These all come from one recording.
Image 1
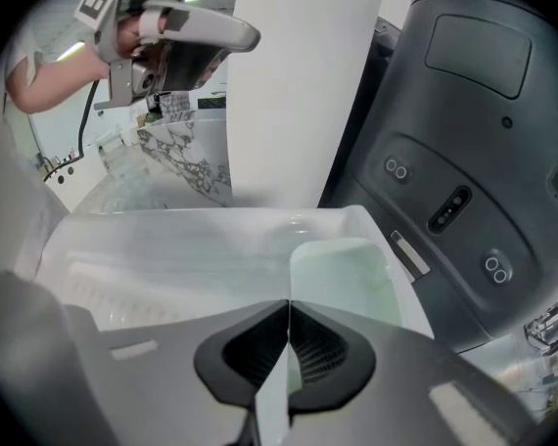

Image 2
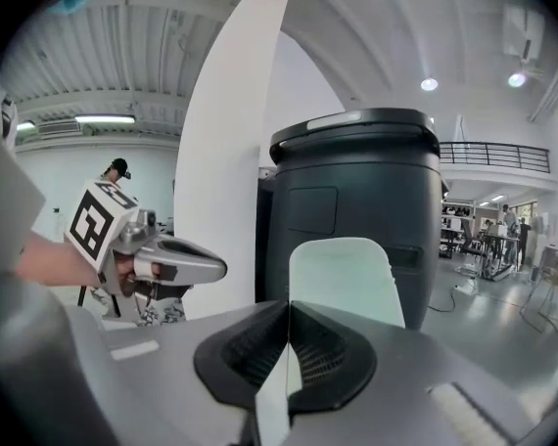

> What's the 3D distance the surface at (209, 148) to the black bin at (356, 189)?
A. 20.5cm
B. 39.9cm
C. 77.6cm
B.
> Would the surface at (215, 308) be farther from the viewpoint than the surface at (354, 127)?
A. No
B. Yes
B.
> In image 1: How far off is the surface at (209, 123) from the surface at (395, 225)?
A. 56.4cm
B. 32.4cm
A.
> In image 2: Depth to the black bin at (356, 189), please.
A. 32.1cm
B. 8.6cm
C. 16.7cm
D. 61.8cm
A.
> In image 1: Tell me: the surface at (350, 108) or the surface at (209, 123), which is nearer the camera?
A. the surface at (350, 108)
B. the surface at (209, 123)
A.
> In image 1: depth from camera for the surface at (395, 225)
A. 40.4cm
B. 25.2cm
B.
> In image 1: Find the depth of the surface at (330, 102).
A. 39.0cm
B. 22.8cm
B.
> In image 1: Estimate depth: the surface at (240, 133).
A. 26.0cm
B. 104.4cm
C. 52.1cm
A.
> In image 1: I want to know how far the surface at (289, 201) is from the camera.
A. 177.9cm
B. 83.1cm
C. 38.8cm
C.
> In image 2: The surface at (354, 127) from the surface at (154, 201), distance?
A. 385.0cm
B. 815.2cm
A.
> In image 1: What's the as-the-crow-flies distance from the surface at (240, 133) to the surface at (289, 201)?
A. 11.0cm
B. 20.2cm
B.
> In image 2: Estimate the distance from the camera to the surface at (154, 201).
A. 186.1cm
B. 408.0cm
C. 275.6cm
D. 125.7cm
C.
